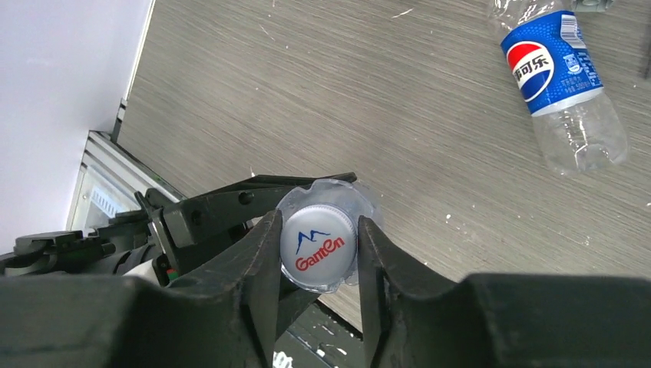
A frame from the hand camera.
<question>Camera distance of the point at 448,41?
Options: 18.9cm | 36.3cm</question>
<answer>36.3cm</answer>
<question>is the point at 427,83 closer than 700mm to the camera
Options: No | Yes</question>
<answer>Yes</answer>
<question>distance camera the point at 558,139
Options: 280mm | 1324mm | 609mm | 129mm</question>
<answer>280mm</answer>
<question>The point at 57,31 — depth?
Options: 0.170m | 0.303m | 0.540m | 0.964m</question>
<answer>0.540m</answer>
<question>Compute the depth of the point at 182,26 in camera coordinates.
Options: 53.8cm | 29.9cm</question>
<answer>53.8cm</answer>
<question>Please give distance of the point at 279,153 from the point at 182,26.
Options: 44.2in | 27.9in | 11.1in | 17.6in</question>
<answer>11.1in</answer>
